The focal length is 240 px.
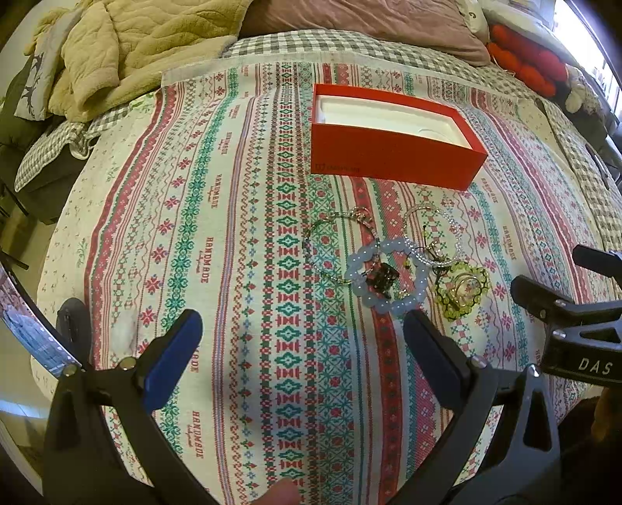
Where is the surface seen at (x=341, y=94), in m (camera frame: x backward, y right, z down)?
(-0.228, 0.044, -0.170)

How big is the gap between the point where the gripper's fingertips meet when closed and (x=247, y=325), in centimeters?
5.0

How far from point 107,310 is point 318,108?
298 millimetres

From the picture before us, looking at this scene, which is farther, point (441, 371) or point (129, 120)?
point (129, 120)

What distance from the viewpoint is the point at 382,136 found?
7.05 inches

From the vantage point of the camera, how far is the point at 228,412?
127 mm

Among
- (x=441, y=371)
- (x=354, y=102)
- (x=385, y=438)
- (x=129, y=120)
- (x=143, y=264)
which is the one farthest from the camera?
(x=129, y=120)

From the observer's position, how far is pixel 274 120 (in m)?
0.27

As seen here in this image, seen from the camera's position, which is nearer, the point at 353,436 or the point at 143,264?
the point at 353,436

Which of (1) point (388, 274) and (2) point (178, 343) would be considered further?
(1) point (388, 274)

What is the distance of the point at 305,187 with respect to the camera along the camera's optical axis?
0.21 meters

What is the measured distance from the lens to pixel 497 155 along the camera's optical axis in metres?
0.25

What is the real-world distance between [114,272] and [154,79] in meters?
0.38

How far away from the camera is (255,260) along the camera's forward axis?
18.5 centimetres

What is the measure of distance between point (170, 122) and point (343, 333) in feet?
1.30

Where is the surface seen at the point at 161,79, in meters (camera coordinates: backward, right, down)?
(-0.314, -0.264, -0.316)

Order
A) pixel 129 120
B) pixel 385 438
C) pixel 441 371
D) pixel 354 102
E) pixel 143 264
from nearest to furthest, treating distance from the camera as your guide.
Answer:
pixel 441 371, pixel 385 438, pixel 143 264, pixel 354 102, pixel 129 120

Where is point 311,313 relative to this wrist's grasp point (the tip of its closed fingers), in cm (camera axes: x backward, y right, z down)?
(-3.3, 0.8, 1.2)

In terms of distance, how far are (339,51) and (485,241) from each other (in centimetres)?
38.4

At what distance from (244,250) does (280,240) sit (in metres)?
0.03

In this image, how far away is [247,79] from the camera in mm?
322

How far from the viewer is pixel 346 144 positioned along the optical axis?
0.629 ft

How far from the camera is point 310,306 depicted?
0.17 m

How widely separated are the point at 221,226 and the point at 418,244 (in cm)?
17.3

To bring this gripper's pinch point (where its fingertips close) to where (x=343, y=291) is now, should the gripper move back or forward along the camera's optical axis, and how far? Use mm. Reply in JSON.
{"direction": "forward", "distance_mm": 42}

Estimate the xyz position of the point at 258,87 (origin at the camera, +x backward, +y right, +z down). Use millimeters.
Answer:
(-327, -70, -260)

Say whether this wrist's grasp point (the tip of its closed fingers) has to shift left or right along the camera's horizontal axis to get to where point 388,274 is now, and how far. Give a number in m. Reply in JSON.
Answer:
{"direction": "right", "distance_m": 0.065}
